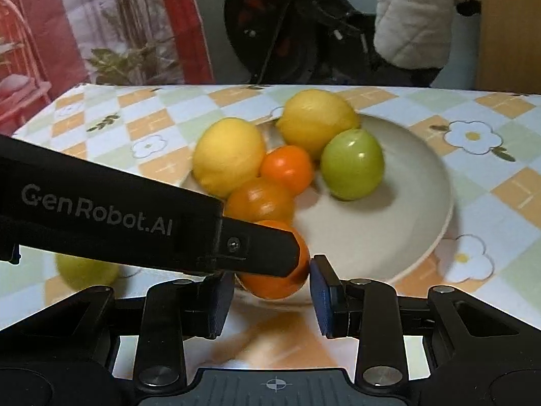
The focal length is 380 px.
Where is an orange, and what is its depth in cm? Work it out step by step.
Position in the image: (287, 165)
Edge pixels: (268, 154), (312, 180)
Apparent size = sqrt((312 - 268)^2 + (180 - 154)^2) = 51 px
Physical size ≈ 3.7 cm
Depth = focal length * physical size / apparent size = 380 * 3.7 / 51 = 27.6 cm
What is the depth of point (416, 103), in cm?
37.6
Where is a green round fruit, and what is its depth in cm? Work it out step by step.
Position in the image: (352, 163)
Edge pixels: (338, 134), (368, 195)
Apparent size = sqrt((368 - 338)^2 + (195 - 134)^2) = 68 px
Physical size ≈ 4.6 cm
Depth = focal length * physical size / apparent size = 380 * 4.6 / 68 = 25.7 cm
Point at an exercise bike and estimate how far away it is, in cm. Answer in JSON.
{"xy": [293, 30], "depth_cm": 118.1}
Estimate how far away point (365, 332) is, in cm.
7.3
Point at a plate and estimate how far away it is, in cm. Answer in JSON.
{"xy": [375, 237], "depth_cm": 24.0}
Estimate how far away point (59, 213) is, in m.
0.06
